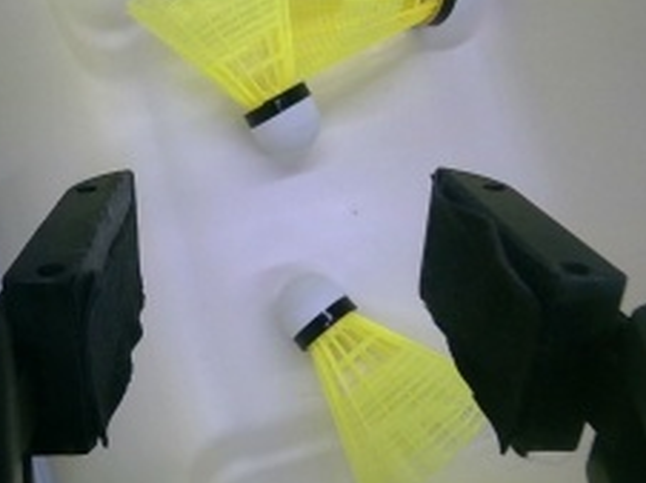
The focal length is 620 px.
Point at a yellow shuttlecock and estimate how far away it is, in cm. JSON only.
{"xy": [398, 392], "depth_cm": 21.7}
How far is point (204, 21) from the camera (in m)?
0.209
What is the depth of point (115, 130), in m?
0.254
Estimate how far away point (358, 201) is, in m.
0.253
